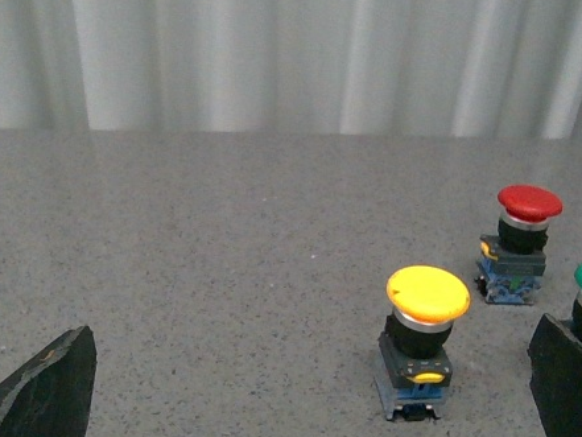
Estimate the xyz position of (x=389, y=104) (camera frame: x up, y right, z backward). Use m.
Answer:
(0.140, 0.121, -0.662)

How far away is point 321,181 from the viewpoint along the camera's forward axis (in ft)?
1.754

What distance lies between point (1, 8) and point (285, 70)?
0.340 meters

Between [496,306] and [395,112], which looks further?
[395,112]

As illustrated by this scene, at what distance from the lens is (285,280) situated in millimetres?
381

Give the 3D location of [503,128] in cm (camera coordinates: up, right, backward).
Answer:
(11.4, 26.9, -68.8)

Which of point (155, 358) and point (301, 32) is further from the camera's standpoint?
point (301, 32)

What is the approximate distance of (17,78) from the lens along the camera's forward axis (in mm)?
630

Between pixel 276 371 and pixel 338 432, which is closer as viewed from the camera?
pixel 338 432

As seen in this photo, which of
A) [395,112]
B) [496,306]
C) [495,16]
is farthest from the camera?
[395,112]

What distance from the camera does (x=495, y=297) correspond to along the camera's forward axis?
0.368m

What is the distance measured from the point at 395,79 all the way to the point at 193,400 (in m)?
0.487

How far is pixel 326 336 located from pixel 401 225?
0.540 feet

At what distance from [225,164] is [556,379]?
491mm

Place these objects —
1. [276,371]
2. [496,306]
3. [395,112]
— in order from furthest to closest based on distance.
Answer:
1. [395,112]
2. [496,306]
3. [276,371]

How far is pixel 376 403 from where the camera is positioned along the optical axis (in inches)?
11.31

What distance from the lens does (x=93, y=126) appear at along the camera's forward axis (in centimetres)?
64.4

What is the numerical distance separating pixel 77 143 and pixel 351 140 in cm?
32.5

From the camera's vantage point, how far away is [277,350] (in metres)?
0.317

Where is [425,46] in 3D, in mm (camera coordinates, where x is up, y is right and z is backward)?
(202, 158, -635)

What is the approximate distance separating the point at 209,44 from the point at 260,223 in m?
0.276

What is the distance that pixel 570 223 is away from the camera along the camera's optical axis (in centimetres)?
47.8

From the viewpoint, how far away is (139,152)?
58.4 centimetres
